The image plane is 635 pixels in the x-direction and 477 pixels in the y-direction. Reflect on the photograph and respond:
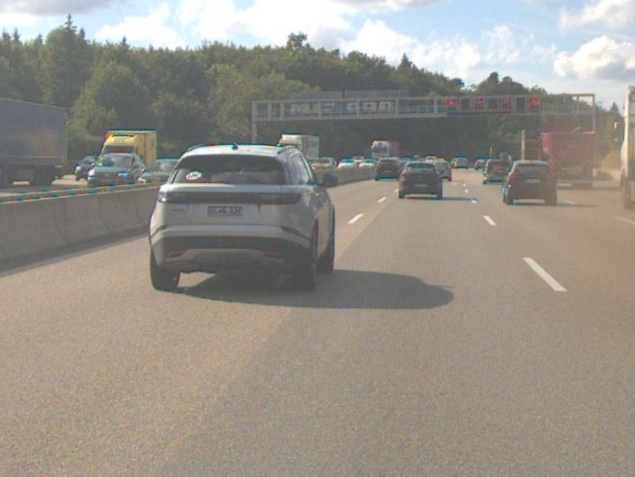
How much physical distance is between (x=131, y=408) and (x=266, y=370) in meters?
1.77

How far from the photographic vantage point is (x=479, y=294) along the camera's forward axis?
1714cm

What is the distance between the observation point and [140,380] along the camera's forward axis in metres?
10.4

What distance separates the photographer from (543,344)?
492 inches

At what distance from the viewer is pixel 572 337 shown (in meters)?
12.9

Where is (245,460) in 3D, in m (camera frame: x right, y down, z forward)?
(-0.36, 1.08, 7.71)

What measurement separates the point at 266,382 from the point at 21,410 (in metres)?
1.82

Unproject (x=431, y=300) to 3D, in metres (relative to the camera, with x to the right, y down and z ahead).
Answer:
(1.27, 0.65, 16.41)

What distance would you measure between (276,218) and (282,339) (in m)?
2.75

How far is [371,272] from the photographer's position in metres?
20.2

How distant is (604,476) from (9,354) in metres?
6.06

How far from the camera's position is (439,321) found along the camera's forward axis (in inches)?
560

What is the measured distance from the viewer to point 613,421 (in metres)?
8.83

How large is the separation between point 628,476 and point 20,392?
4375 mm

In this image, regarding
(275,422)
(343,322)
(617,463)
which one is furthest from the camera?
(343,322)

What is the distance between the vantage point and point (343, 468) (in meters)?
7.46

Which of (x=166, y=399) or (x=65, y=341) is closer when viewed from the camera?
(x=166, y=399)

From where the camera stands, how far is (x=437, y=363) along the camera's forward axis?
11.3 meters

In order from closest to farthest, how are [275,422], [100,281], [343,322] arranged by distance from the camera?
[275,422] < [343,322] < [100,281]

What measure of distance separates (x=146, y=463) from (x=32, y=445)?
0.81m

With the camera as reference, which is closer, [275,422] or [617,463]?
[617,463]

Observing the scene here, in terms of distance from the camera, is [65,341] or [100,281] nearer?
[65,341]

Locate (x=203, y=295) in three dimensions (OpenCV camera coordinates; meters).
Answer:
(-1.29, 0.61, 17.01)
